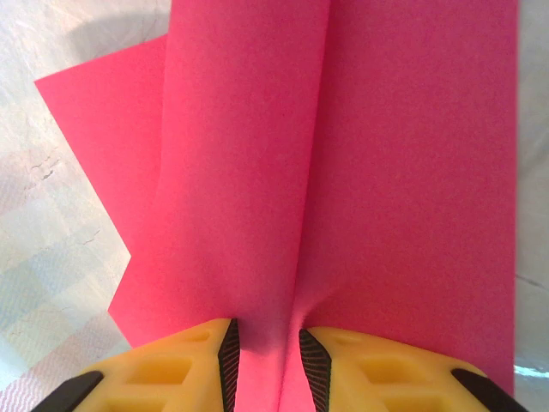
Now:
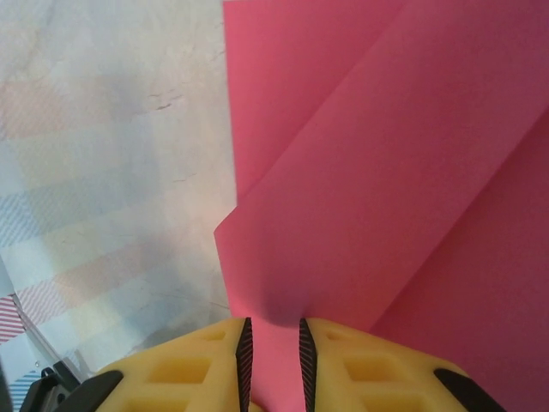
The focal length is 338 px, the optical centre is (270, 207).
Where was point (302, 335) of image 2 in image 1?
on the gripper
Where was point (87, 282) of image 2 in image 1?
[50, 369]
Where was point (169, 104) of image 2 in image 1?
[51, 171]
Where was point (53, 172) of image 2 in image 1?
out of view
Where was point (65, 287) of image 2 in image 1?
[33, 380]
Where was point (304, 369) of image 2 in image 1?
on the gripper
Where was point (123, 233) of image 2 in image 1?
[62, 308]
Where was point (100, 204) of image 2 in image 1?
[32, 286]
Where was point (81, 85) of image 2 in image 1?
out of view
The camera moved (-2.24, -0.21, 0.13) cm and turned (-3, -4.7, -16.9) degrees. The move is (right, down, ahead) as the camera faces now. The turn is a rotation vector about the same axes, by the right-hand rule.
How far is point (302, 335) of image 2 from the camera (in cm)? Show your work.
Match in image 1: it moves with the camera, so can't triangulate
Depth ≈ 9.2 cm
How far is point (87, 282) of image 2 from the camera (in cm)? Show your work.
Match in image 1: (50, 369)
Lens distortion: small
With the camera's turn undone = (50, 369) rotated by (3, 4.7, 16.9) degrees = (59, 279)
Disparity in x = 59 − 87 = -28 px
Pixels from centre = 59 − 270 = -211 px
Depth = (focal length × move right − pixels from centre × move ahead) ÷ disparity = (338 × (-2.24) − (-211) × 0.13) ÷ (-28) = (-757.12 − (-27.43)) ÷ (-28) = -729.69 ÷ (-28) = 26.1 cm
